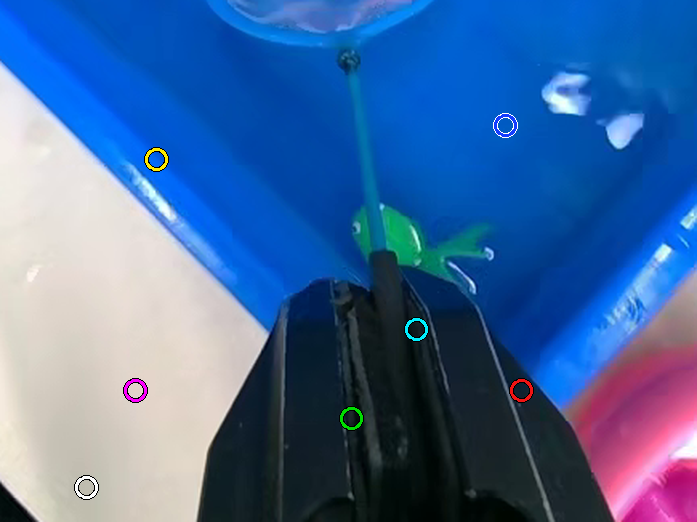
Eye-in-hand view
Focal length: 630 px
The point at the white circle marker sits 206 mm from the camera.
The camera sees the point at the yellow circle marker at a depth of 143 mm.
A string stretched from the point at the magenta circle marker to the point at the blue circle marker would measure 145 mm.
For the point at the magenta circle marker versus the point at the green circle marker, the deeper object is the point at the magenta circle marker.
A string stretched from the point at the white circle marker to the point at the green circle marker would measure 177 mm.
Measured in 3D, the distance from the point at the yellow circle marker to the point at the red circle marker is 106 mm.
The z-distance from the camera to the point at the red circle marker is 65 mm.
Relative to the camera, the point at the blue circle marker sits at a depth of 183 mm.
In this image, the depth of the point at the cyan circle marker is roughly 74 mm.
